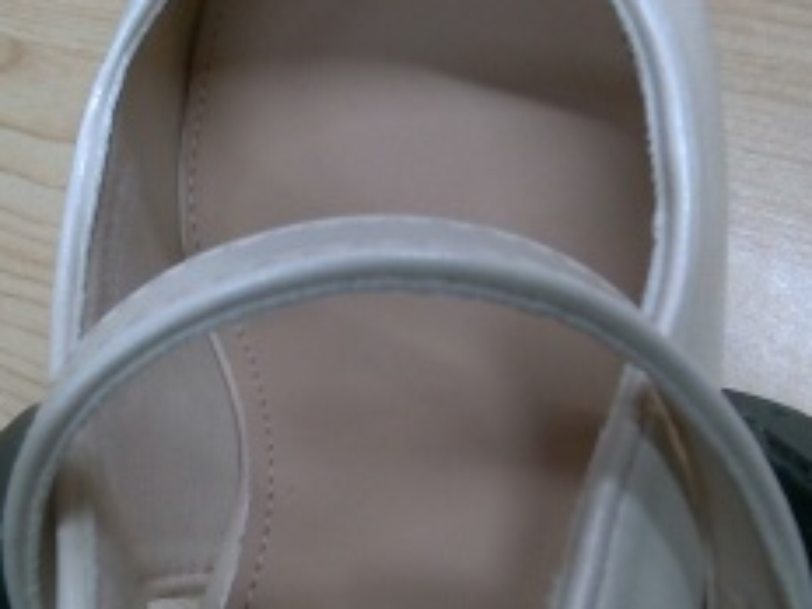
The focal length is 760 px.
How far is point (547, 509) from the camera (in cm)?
9.6
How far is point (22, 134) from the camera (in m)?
0.139
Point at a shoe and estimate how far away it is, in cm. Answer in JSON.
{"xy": [390, 474], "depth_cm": 10.1}
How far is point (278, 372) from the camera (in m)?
0.106
